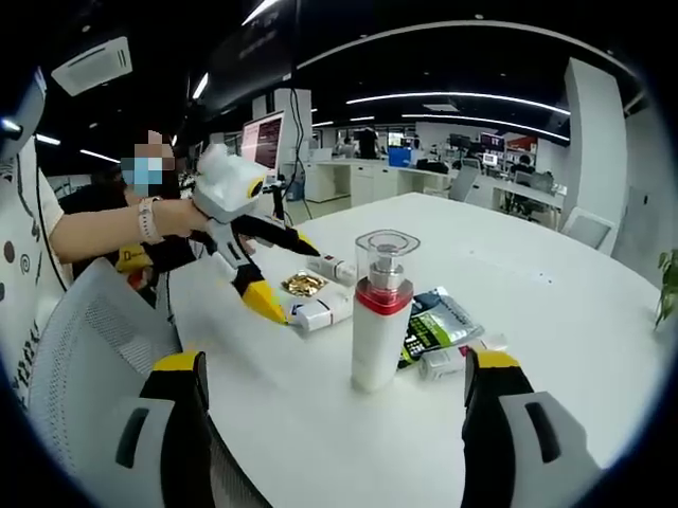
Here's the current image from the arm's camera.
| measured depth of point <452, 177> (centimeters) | 201.9 |
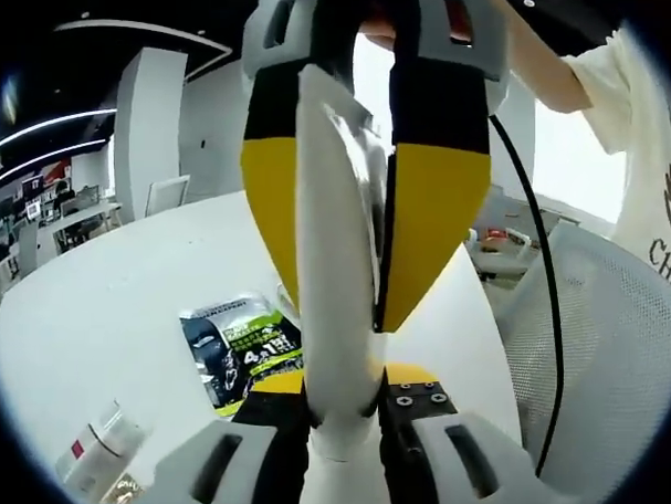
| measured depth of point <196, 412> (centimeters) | 13.0 |
